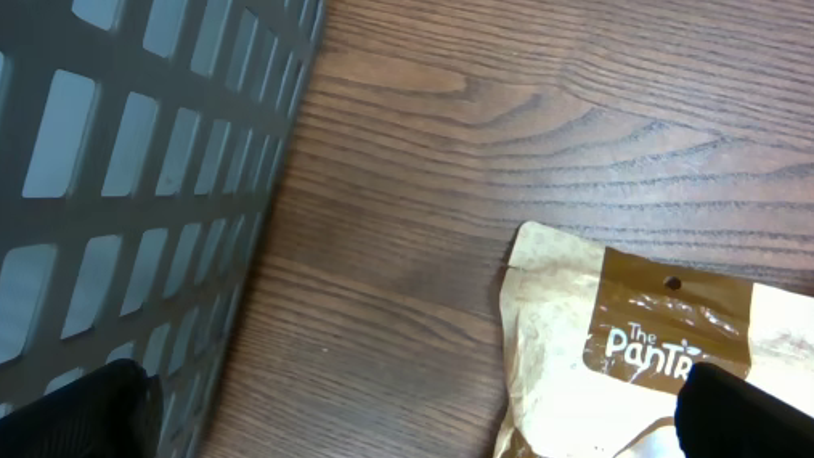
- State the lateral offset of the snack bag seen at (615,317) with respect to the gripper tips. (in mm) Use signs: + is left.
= -100
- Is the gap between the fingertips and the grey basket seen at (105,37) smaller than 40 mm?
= no
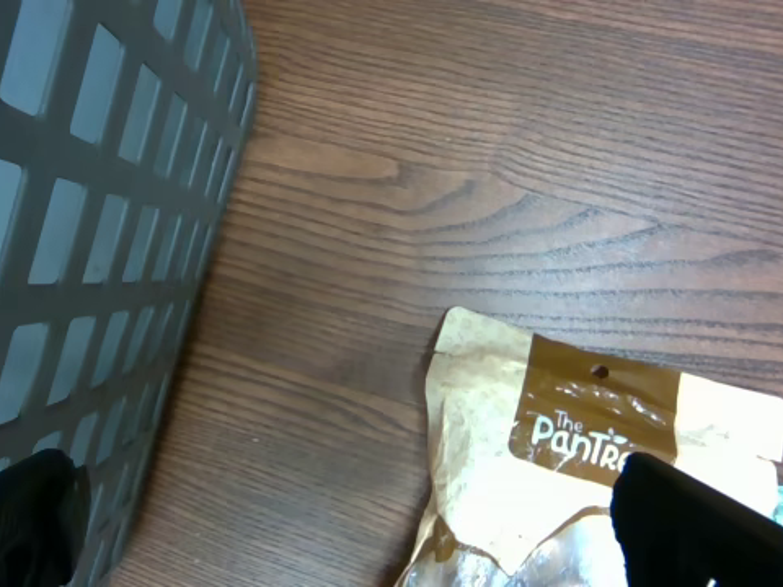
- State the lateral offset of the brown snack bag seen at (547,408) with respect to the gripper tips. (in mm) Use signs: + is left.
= -98
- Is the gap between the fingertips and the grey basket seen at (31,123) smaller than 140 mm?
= yes
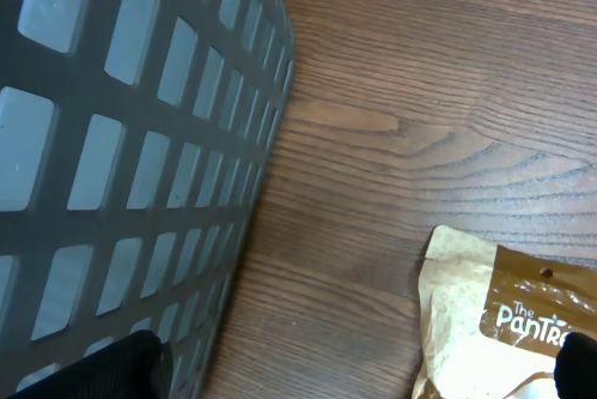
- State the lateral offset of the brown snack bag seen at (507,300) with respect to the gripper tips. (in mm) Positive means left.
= -98
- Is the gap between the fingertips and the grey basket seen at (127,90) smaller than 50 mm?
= no
